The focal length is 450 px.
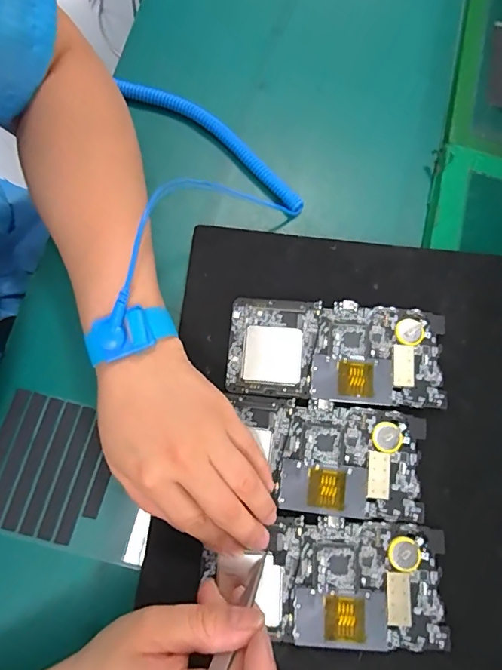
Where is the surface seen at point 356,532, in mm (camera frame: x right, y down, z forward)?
(69, 130, 296)

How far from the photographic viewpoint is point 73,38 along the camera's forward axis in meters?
0.296

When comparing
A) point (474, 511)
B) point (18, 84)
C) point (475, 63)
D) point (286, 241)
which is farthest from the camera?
point (475, 63)

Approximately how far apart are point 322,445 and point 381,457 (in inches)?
1.57

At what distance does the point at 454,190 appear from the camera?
0.379 meters

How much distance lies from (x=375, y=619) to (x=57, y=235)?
0.324m

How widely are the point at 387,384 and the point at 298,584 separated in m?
0.145

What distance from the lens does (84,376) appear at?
1.072ft

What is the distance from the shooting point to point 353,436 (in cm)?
31.2

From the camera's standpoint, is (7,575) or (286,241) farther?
(286,241)

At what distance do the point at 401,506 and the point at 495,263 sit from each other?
0.644ft

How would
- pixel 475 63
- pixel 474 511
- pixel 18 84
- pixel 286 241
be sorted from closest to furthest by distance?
1. pixel 18 84
2. pixel 474 511
3. pixel 286 241
4. pixel 475 63

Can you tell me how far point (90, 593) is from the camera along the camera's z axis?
0.290 meters

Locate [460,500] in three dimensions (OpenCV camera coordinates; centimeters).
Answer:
(14.5, 11.5, 31.0)

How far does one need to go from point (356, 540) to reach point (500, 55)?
46.7 centimetres

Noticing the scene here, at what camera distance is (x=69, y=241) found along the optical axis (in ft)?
0.983

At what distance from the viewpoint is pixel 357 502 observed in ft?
0.980

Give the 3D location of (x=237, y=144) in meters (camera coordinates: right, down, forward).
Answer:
(-0.011, -0.158, 0.372)

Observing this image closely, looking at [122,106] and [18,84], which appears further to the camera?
[122,106]

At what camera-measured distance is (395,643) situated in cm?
27.8

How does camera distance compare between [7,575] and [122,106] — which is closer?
[7,575]

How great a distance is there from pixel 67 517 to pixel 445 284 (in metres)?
0.321

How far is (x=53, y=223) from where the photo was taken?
12.12 inches
